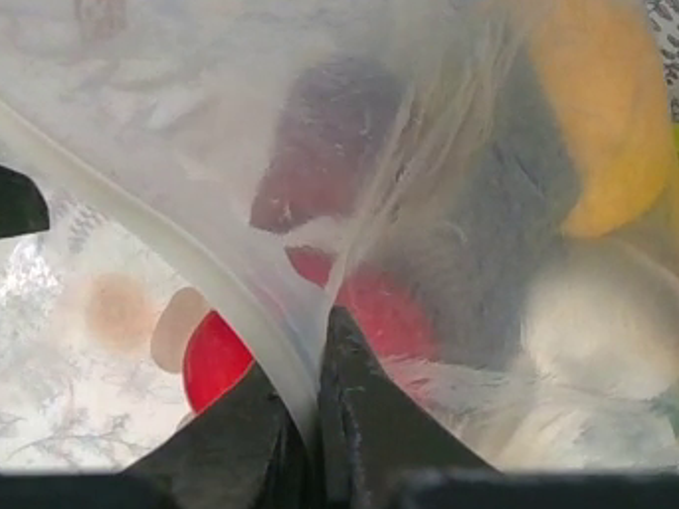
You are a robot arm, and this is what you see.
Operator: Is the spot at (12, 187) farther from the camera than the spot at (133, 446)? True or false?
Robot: false
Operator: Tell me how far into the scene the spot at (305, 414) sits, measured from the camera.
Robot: approximately 0.100 metres
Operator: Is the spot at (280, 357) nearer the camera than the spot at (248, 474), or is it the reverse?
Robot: the spot at (248, 474)
